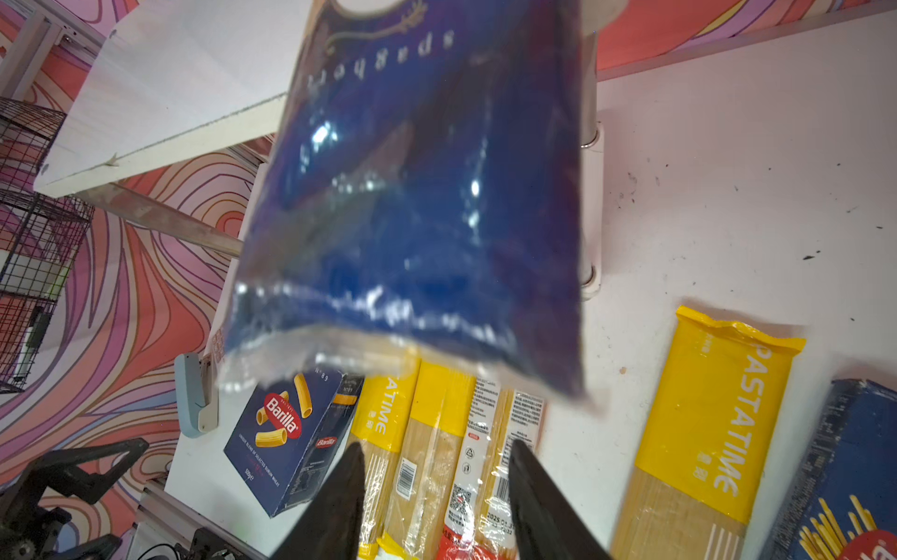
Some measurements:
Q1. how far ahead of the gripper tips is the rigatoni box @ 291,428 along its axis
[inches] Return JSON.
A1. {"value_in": 9.6}

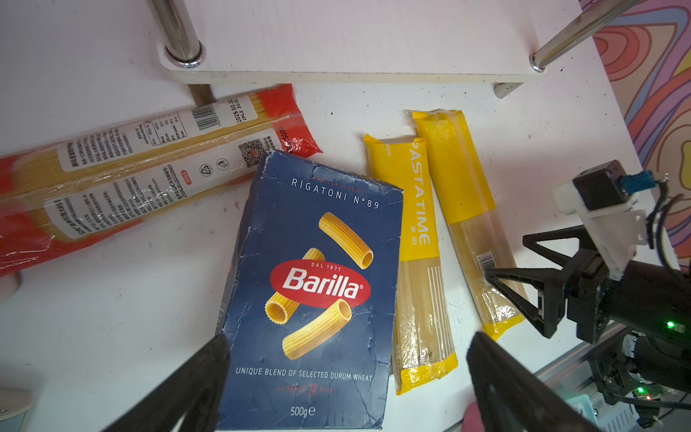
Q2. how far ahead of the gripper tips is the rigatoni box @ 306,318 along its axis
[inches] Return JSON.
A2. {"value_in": 3.1}

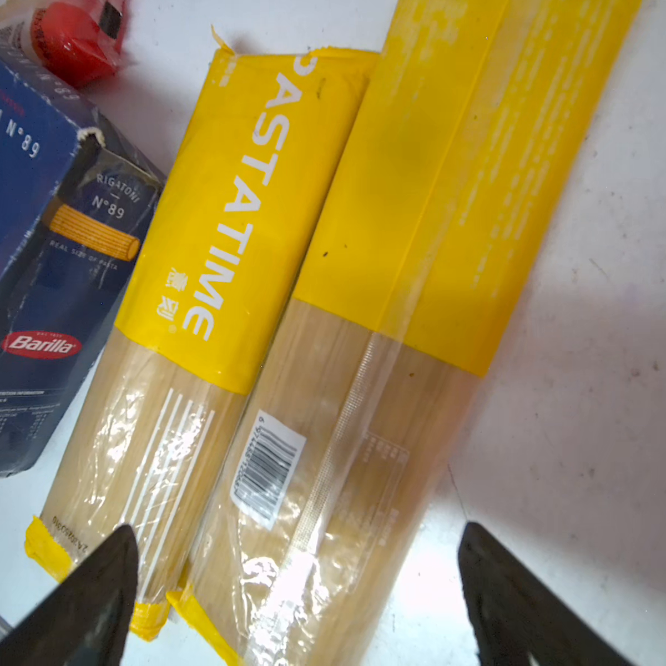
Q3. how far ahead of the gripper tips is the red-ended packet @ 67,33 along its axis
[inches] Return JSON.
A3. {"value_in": 8.0}

